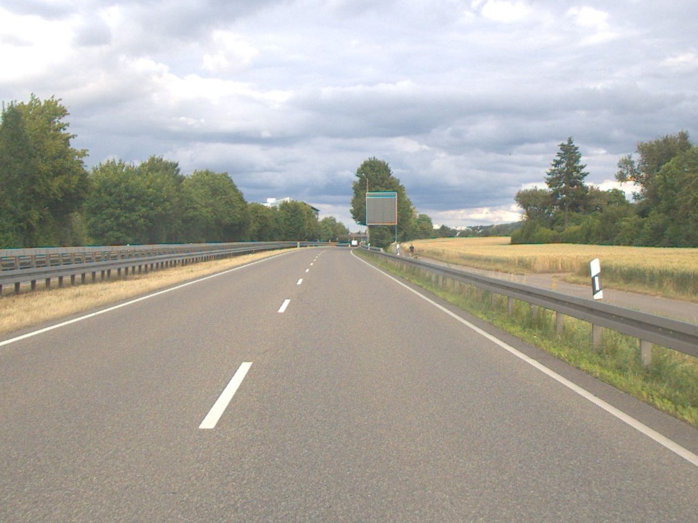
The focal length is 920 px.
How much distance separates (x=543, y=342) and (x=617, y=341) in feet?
4.51

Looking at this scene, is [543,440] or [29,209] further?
[29,209]

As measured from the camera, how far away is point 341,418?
7951mm

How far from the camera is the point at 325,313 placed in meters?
19.3

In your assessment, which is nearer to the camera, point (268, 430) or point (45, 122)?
point (268, 430)

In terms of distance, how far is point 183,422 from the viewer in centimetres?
767

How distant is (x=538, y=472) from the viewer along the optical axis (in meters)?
6.15

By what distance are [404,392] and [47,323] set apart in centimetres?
919

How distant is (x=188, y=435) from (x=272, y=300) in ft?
51.9

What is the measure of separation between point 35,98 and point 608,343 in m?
57.9

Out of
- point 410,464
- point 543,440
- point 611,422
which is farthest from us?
point 611,422

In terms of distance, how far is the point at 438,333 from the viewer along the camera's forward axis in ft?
50.0

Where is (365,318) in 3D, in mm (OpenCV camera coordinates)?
(322, 1071, 18139)

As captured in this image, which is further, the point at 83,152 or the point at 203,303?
the point at 83,152

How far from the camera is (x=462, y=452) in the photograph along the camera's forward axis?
6735 millimetres

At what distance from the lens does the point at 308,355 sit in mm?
12330

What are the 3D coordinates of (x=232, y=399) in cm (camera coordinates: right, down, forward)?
(-112, 126, 884)

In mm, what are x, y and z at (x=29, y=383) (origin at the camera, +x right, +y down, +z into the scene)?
(-3342, 1219, 9640)

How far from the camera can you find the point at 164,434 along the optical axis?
7215 mm

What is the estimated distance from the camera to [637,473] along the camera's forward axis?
20.1ft

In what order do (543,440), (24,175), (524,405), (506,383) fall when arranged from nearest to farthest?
(543,440) < (524,405) < (506,383) < (24,175)

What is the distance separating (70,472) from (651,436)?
440cm

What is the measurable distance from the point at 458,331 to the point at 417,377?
17.9 feet
